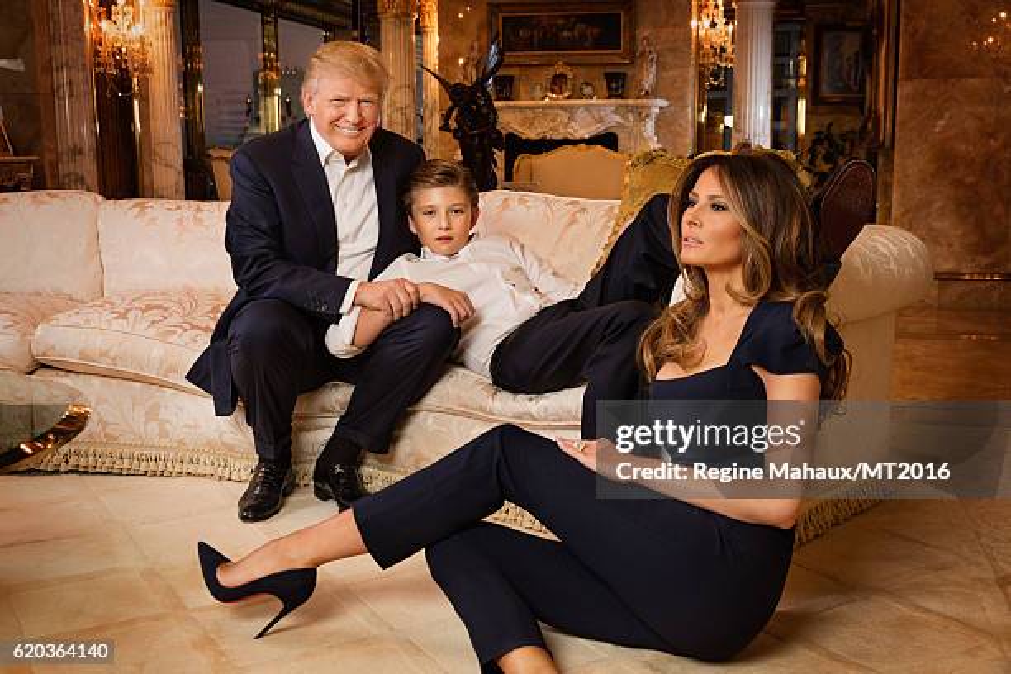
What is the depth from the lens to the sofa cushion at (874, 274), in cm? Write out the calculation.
Edge pixels: (833, 280), (932, 280)
Physical span parallel to the image plane ~ 25.4 cm
Span in pixels = 932 - 833 = 99 px
Focal length ~ 1110 px
Depth = focal length * physical span / span in pixels = 1110 * 25.4 / 99 = 284.8 cm
